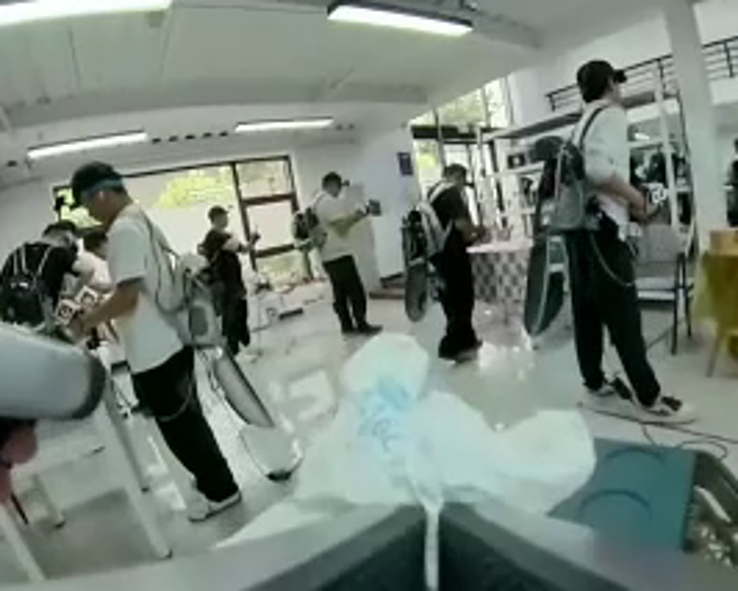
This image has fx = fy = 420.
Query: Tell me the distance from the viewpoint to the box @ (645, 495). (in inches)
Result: 15.4 in
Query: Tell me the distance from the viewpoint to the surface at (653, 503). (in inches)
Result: 14.7 in
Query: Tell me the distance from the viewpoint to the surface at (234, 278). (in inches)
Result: 170.0 in
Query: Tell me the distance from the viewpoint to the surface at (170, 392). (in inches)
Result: 65.9 in
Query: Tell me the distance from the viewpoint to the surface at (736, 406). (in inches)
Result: 58.7 in
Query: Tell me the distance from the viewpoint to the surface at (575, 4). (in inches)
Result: 126.3 in
